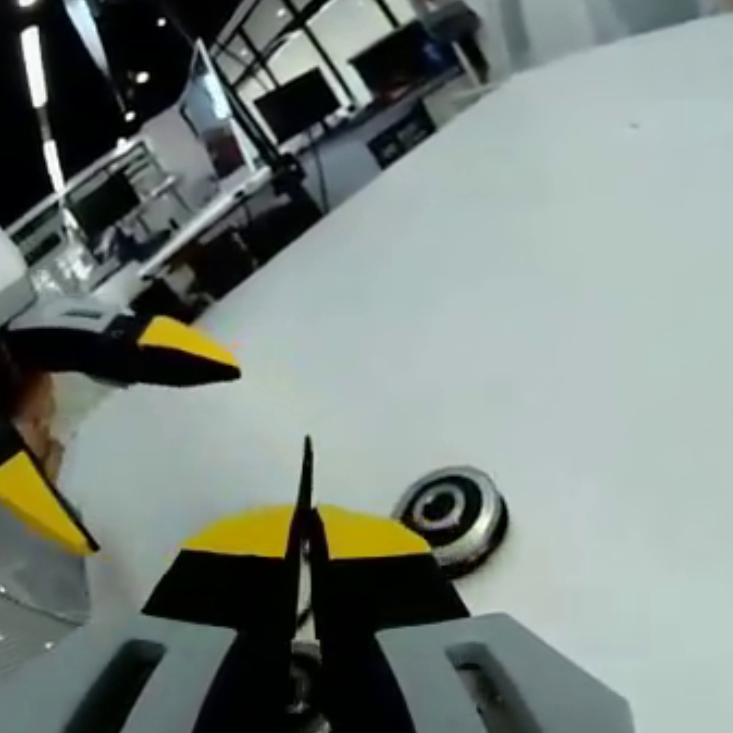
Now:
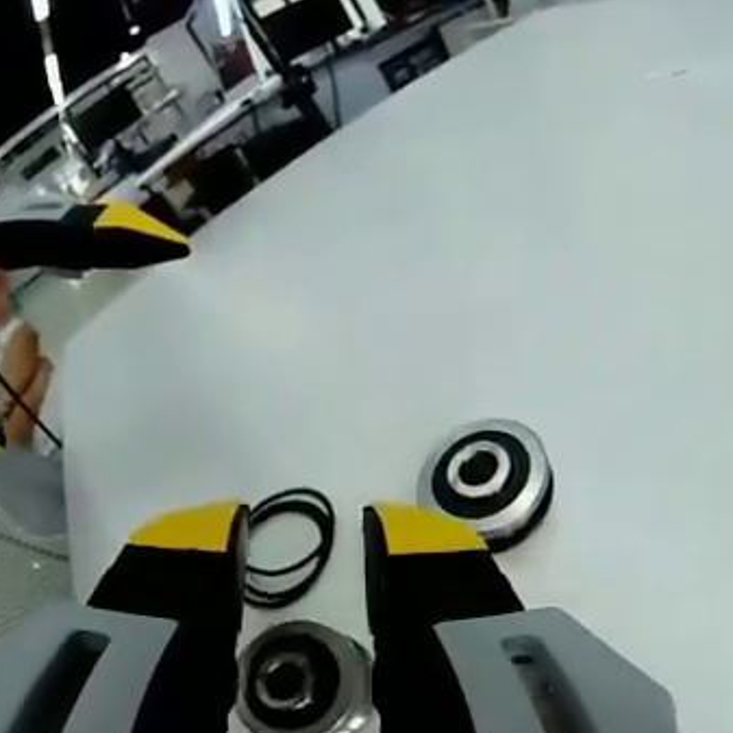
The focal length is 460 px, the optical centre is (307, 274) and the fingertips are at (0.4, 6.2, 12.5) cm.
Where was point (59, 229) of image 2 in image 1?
[104, 341]
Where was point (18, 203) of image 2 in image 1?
[56, 308]
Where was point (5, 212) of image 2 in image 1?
[45, 317]
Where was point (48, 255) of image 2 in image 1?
[92, 364]
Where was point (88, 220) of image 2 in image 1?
[132, 336]
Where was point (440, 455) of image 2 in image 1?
[408, 500]
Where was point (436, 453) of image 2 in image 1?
[404, 498]
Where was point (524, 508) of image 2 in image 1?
[478, 536]
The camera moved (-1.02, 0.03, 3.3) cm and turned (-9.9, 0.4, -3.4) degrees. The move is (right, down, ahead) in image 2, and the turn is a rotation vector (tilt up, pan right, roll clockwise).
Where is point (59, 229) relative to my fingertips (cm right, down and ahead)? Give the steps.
In image 1: (104, 341)
Lens distortion: too large to triangulate
Depth by eye ≈ 19.5 cm
Right of the camera ≈ -11.8 cm
Down from the camera ≈ -2.2 cm
From the fingertips = (right, down, depth) - fingertips = (-11.8, -2.2, 19.5) - (0.4, 6.2, 12.5) = (-12.2, -8.4, 7.0) cm
Is that point where the fingertips would close? no
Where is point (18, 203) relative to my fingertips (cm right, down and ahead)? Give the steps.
In image 1: (56, 308)
Lens distortion: too large to triangulate
Depth by eye ≈ 21.0 cm
Right of the camera ≈ -15.5 cm
Down from the camera ≈ -3.9 cm
From the fingertips = (right, down, depth) - fingertips = (-15.5, -3.9, 21.0) - (0.4, 6.2, 12.5) = (-15.9, -10.1, 8.5) cm
Is that point where the fingertips would close? no
